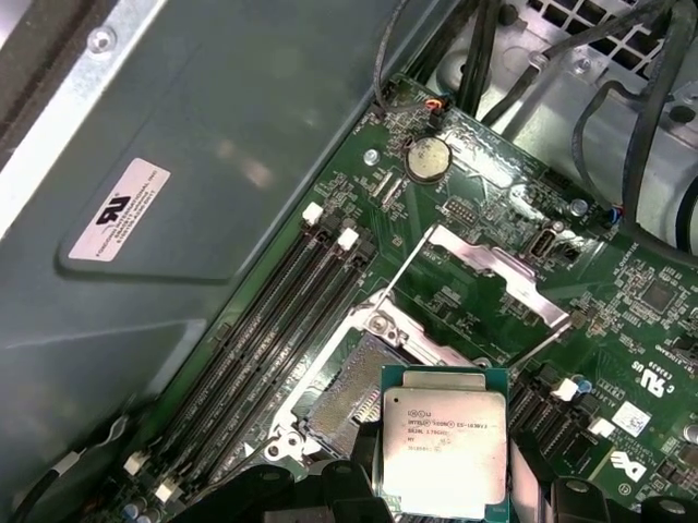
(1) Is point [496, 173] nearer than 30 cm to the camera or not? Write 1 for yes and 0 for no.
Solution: 1
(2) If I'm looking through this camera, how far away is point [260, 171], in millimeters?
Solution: Close to 167 mm.
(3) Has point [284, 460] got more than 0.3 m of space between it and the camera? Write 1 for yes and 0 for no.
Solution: 0
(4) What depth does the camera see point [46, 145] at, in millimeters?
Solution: Approximately 70 mm.
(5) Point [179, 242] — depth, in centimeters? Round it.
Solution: Maybe 15 cm.
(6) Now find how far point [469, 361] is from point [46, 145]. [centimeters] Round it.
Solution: Best guess: 17 cm.
